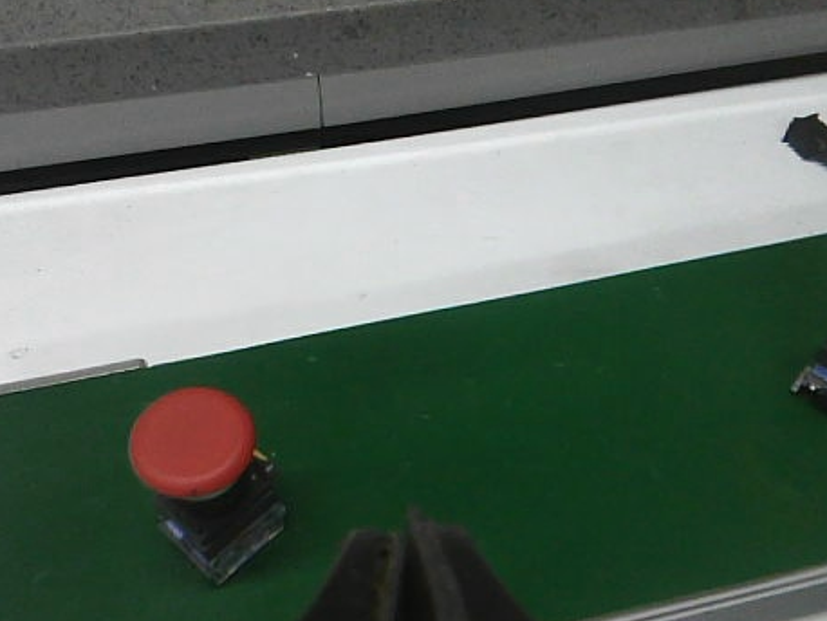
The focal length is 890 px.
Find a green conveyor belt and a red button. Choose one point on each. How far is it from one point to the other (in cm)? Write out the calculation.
Green conveyor belt: pixel (609, 428), depth ≈ 36.4 cm
Red button: pixel (192, 441), depth ≈ 27.7 cm
Gap in the image plane ≈ 15.0 cm
Depth gap = 36.4 − 27.7 = 8.7 cm
Distance = √(gap in the image plane² + depth gap²) = √(15.0² + 8.7²) = 17.3 cm
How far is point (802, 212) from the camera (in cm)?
52.7
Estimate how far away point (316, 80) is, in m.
0.511
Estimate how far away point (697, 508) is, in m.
0.344
